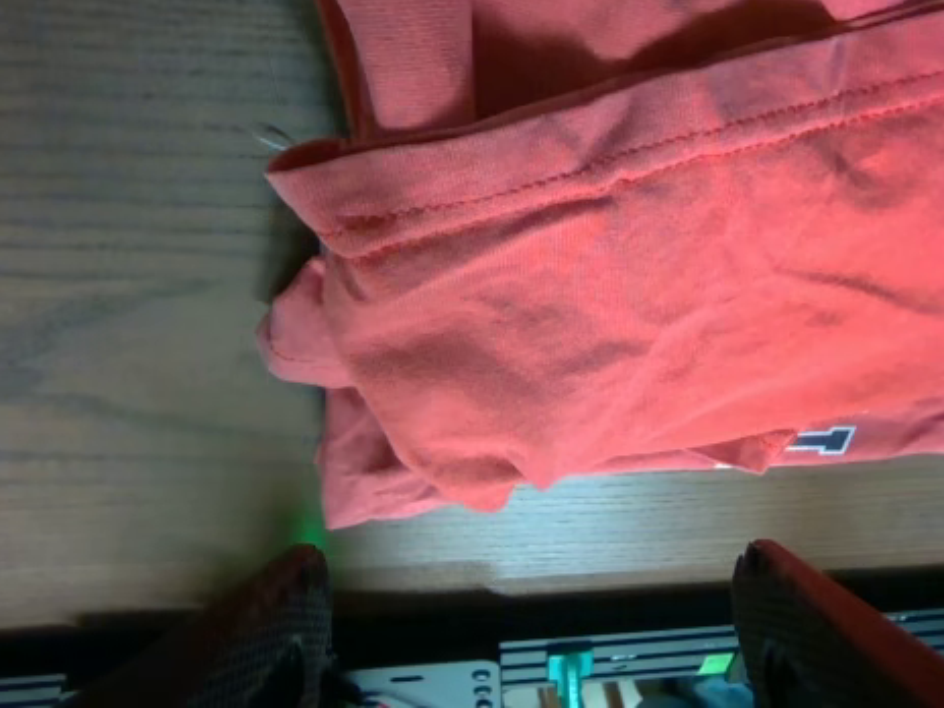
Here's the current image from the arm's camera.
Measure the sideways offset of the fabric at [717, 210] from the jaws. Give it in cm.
My estimate is 4.2 centimetres to the right.

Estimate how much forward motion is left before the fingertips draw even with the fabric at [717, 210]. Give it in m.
Close to 0.076 metres.

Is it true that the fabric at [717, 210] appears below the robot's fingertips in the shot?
No.

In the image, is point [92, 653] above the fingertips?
No.

